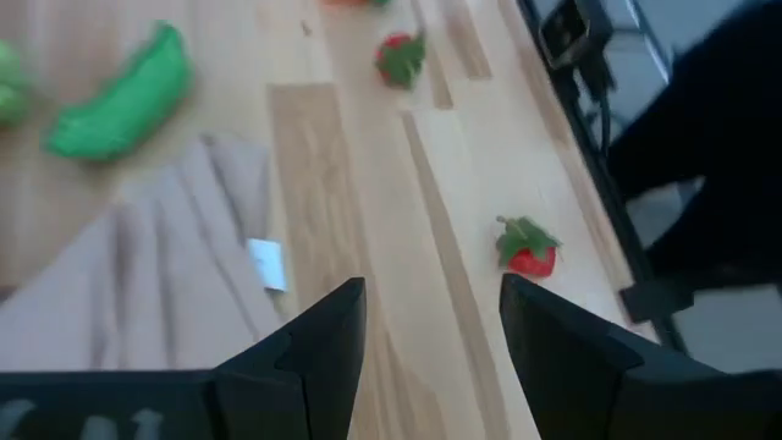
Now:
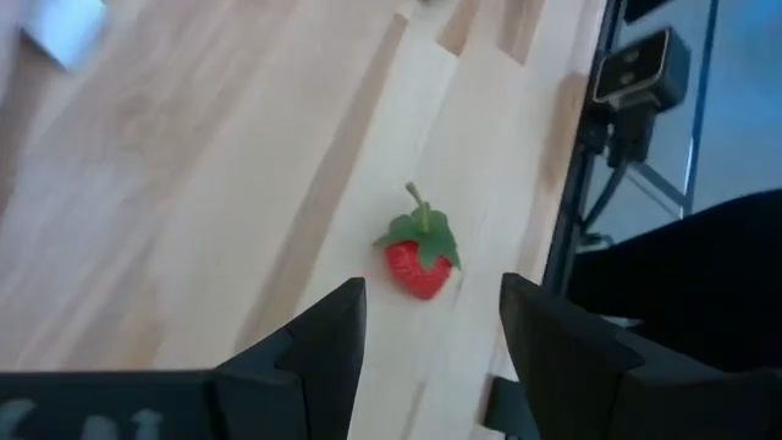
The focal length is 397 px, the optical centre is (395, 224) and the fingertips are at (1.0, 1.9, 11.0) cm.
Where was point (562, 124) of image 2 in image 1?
[542, 96]
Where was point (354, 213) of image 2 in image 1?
[474, 253]
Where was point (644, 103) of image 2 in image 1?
[589, 49]
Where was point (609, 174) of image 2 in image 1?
[596, 107]
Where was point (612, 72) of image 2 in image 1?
[553, 40]
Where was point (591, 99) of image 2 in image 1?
[551, 68]
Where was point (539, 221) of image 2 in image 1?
[574, 168]
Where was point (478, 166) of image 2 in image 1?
[515, 165]
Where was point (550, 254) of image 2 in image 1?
[596, 184]
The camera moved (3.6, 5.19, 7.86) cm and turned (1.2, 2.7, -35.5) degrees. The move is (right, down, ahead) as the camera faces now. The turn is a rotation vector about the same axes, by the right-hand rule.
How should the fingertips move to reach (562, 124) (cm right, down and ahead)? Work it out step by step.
Match in image 1: (542, 96)
Lens distortion: small
With the camera's turn undone = (542, 96) rotated by (-1.2, -2.7, 35.5) degrees = (565, 208)
Disparity in y = 208 - 124 = 84 px
Pixels from centre = 208 - 224 = -16 px
Depth = (focal length × move down - pixels from centre × move ahead) / disparity = (397 × 5.19 - (-16) × 7.86) / 84 = (2060.43 - (-125.76)) / 84 = 2186.19 / 84 = 26.0 cm
Right of the camera = (x - centre x) × depth / focal length = (562 - 395) × 26.0 / 397 = 10.9 cm
Down from the camera = (y - centre y) × depth / focal length = (124 - 224) × 26.0 / 397 = -6.5 cm
From the fingertips = (right, down, depth) - fingertips = (10.9, -6.5, 26.0) - (1.0, 1.9, 11.0) = (9.9, -8.4, 15.0) cm
Would closing now pinch that exact spot? no
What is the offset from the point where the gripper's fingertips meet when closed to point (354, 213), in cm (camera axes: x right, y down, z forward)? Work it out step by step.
Match in image 1: (474, 253)
Lens distortion: small
With the camera's turn undone = (474, 253) rotated by (-1.2, -2.7, 35.5) degrees = (422, 295)
Disparity in y = 295 - 213 = 82 px
Pixels from centre = 295 - 224 = 71 px
Depth = (focal length × move down - pixels from centre × move ahead) / disparity = (397 × 5.19 - 71 × 7.86) / 82 = (2060.43 - 558.06) / 82 = 1502.37 / 82 = 18.3 cm
Right of the camera = (x - centre x) × depth / focal length = (354 - 395) × 18.3 / 397 = -1.9 cm
Down from the camera = (y - centre y) × depth / focal length = (213 - 224) × 18.3 / 397 = -0.5 cm
From the fingertips = (right, down, depth) - fingertips = (-1.9, -0.5, 18.3) - (1.0, 1.9, 11.0) = (-2.9, -2.4, 7.3) cm
Would closing now pinch that exact spot? no
